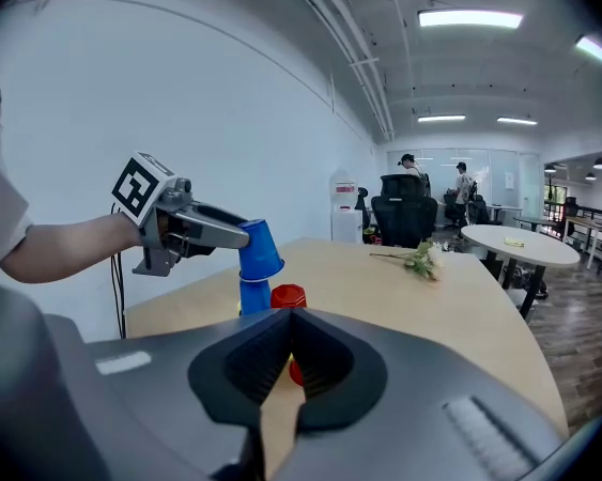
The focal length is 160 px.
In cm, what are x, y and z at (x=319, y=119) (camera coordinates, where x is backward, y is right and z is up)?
(-141.6, 20.5, 125.4)

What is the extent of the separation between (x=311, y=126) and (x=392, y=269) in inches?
55.96

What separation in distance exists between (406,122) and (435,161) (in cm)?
140.1

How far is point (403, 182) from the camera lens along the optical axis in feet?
3.090

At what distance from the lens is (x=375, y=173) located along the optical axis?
3.973 meters

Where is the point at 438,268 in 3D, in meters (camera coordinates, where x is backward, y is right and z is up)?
(-0.449, 0.458, -0.100)

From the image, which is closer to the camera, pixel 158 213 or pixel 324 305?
pixel 158 213

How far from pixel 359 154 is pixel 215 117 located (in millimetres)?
2713

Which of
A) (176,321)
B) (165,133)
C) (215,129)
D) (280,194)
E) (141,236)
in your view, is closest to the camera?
(141,236)

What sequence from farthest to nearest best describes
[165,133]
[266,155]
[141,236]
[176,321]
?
[266,155] > [165,133] > [176,321] > [141,236]

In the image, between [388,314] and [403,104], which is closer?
[388,314]

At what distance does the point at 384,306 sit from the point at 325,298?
15.9cm

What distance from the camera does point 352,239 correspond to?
1.732 metres

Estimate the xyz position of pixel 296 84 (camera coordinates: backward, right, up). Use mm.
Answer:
(-1071, -18, 1375)

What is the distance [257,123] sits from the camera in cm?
82.8

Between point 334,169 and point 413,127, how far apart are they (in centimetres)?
410.4

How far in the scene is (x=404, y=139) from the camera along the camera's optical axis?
379.2 centimetres

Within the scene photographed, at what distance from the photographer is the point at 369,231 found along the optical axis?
2169 millimetres

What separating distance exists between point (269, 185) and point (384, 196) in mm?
830

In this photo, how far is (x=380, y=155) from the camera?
4319 mm

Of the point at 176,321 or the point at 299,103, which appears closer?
the point at 176,321

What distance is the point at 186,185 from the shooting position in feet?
0.625

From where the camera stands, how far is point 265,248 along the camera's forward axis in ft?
0.707
